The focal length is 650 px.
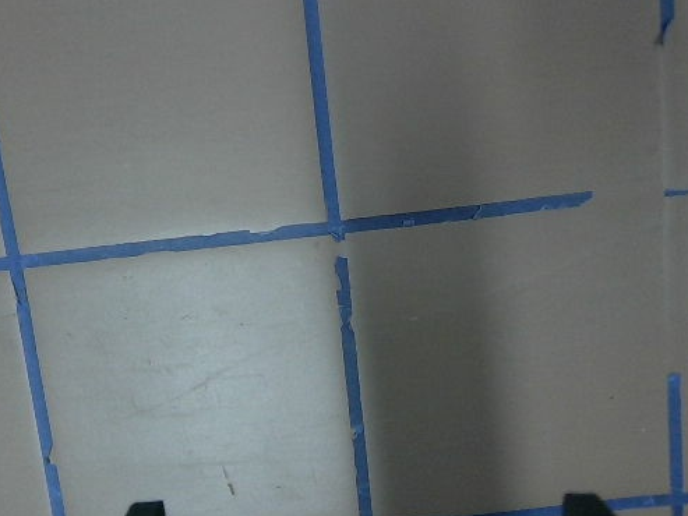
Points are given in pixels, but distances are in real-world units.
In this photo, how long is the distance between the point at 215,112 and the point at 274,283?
131mm

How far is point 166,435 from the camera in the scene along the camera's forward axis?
1.610 feet

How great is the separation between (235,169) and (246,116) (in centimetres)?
3.8

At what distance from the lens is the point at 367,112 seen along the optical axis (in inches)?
18.32

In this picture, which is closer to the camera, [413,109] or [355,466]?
[413,109]

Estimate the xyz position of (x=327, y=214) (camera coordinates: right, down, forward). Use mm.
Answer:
(-12, -32, 473)

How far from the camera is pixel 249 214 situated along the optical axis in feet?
1.55

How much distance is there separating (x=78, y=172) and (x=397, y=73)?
240 millimetres

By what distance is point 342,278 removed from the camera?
480 mm

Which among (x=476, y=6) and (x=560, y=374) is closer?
(x=476, y=6)

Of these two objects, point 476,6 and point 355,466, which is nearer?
point 476,6

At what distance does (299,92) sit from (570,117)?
0.19 metres

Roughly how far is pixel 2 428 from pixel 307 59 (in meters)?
0.36

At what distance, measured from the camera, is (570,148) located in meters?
0.47

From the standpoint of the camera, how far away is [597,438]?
50.3cm

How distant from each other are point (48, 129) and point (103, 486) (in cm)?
27.6

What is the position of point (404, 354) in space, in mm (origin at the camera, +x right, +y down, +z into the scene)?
(45, 73, 489)

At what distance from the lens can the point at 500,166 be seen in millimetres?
473

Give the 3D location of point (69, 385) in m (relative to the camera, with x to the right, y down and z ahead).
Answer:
(-0.211, 0.098, 0.483)

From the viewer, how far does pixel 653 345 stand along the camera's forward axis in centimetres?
49.5

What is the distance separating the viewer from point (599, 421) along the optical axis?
501 mm
